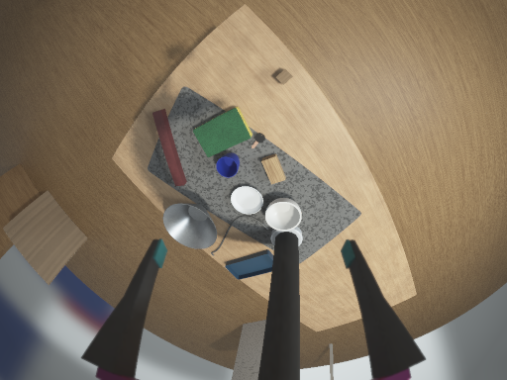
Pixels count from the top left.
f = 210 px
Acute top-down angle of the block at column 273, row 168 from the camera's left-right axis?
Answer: Approximately 66 deg.
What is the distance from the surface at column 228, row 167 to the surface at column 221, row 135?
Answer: Approximately 8.9 cm.
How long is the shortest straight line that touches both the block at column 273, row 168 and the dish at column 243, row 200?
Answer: Approximately 4.0 cm.
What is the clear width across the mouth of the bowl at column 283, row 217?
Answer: Approximately 8.1 cm.
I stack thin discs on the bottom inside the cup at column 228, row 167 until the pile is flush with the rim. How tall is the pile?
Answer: Approximately 4.3 cm.
